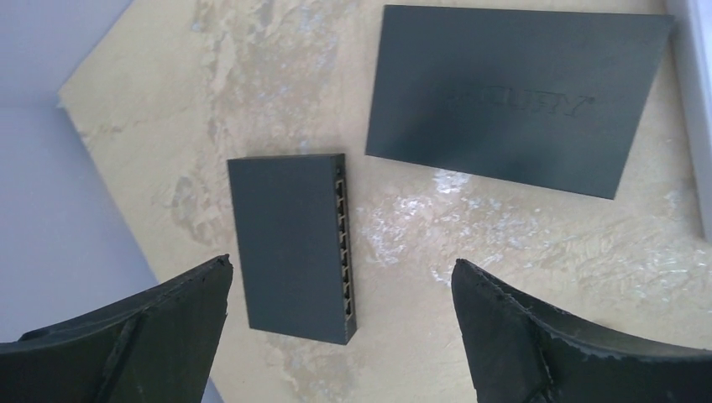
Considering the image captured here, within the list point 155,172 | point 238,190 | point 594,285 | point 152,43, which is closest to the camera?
point 594,285

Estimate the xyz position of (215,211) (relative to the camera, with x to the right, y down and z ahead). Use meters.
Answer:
(-0.144, 0.006, 0.355)

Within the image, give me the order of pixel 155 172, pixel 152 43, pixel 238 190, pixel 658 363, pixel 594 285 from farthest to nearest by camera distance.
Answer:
pixel 155 172 → pixel 152 43 → pixel 238 190 → pixel 594 285 → pixel 658 363

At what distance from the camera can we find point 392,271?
29.9cm

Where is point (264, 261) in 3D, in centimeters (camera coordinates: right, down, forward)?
(-8.4, 4.9, 31.3)

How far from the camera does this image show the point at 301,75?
29.1cm

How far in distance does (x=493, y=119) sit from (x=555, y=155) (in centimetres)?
4.3

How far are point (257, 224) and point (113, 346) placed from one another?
23.7 cm

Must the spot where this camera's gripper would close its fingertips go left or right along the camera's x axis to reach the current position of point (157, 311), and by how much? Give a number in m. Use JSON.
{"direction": "left", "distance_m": 0.043}

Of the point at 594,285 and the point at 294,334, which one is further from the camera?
the point at 294,334

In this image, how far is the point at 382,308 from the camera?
310 millimetres

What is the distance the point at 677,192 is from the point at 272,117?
0.29 meters

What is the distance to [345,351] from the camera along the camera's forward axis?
13.15 inches

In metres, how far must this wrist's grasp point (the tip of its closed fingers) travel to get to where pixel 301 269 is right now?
0.16

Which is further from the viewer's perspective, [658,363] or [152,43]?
[152,43]

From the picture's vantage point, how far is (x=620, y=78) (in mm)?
196

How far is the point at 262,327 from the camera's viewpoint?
331 mm

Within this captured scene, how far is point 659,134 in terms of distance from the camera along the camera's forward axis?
21.5 centimetres

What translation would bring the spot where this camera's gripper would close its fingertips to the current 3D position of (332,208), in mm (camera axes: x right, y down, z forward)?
(-14, -21, 130)

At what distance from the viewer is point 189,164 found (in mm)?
354

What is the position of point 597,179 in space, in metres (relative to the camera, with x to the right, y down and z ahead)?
(0.139, -0.015, 0.210)

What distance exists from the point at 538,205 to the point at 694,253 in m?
0.09

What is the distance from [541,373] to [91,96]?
1.554 ft

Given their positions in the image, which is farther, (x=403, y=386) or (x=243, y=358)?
(x=243, y=358)

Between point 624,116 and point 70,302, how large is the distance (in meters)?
0.49

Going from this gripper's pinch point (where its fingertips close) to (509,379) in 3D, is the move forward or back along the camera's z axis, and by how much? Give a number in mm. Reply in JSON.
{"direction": "back", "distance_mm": 56}

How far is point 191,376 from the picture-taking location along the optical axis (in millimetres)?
108
